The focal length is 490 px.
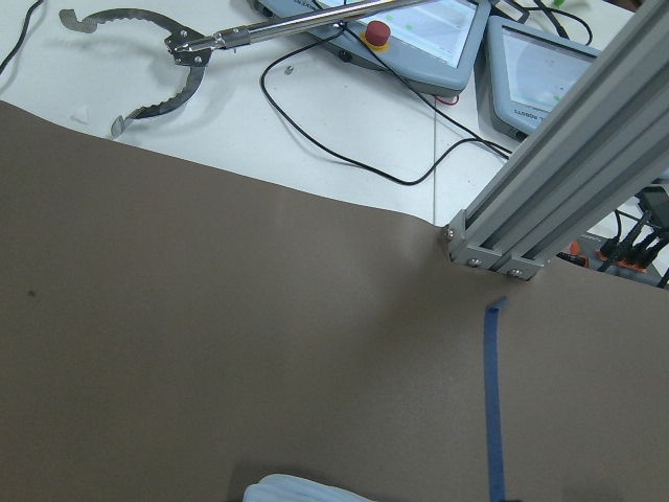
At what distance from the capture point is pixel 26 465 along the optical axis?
0.224m

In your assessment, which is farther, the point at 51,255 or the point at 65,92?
the point at 65,92

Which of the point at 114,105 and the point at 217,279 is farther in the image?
the point at 114,105

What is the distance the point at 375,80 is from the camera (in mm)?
601

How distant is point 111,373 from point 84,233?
89 millimetres

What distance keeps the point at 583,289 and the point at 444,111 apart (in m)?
0.315

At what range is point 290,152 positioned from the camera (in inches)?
19.96

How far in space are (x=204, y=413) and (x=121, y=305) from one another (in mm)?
77

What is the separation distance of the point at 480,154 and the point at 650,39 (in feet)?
1.243

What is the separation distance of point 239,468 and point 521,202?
0.218m

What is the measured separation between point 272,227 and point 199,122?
22.4cm

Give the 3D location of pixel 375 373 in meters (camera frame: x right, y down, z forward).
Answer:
(0.025, 0.073, 0.294)

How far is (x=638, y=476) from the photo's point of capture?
307mm

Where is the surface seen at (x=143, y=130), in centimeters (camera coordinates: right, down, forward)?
(-18.5, -11.9, 47.0)

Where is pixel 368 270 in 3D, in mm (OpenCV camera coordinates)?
(23, 11, 330)

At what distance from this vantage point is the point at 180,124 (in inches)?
19.11

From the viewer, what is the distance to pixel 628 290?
1.272 ft

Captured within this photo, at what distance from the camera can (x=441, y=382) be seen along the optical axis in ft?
0.995

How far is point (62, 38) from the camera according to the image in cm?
50.4

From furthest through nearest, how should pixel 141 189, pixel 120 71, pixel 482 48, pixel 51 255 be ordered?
pixel 482 48 → pixel 120 71 → pixel 141 189 → pixel 51 255

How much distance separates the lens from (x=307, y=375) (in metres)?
0.282

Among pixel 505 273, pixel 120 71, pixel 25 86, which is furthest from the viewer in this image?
pixel 120 71

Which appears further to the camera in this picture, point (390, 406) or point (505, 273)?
point (505, 273)
